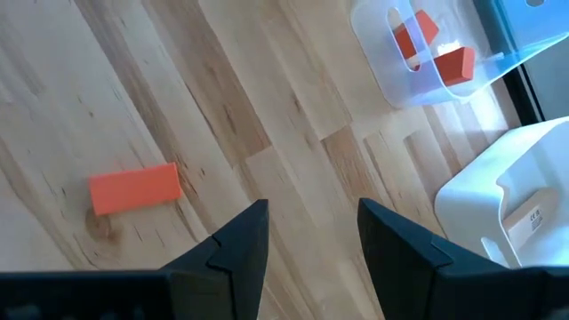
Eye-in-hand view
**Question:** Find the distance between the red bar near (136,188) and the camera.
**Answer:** 22 centimeters

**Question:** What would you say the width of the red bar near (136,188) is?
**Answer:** 3 centimeters

